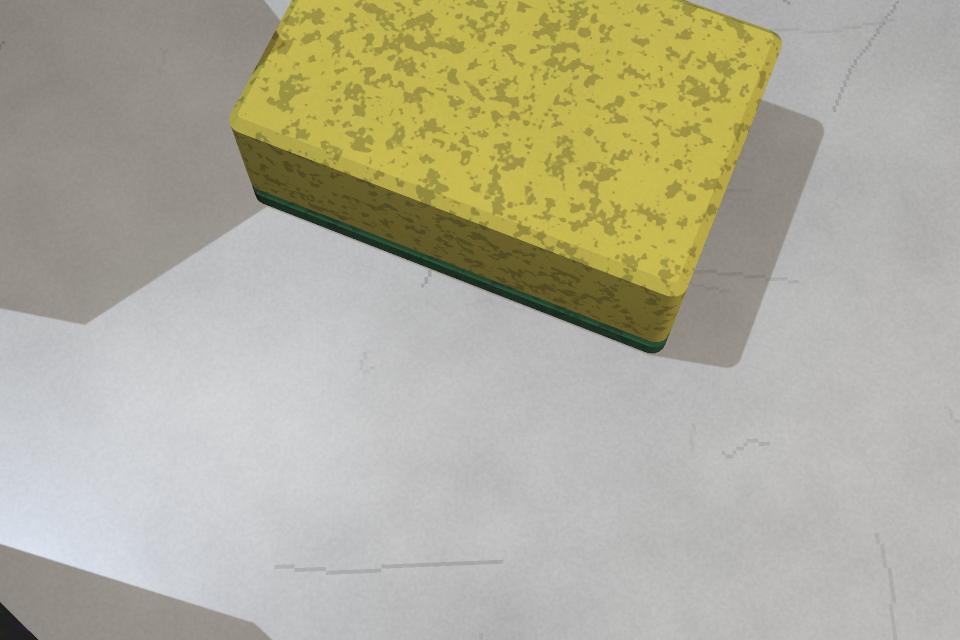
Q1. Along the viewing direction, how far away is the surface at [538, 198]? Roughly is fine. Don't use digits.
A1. two hundred fifty-three millimetres

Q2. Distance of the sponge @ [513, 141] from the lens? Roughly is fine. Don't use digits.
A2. two hundred fifty-seven millimetres

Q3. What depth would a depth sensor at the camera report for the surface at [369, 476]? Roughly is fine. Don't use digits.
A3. two hundred seventy-one millimetres

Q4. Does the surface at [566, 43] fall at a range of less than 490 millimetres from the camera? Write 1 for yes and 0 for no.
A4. 1

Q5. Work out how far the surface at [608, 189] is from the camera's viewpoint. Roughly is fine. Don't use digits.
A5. two hundred fifty-four millimetres

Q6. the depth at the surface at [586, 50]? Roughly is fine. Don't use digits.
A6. two hundred sixty-four millimetres

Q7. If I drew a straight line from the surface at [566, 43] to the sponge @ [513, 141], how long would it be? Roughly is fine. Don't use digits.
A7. twenty-three millimetres

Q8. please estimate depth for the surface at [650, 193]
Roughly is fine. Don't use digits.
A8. two hundred fifty-three millimetres

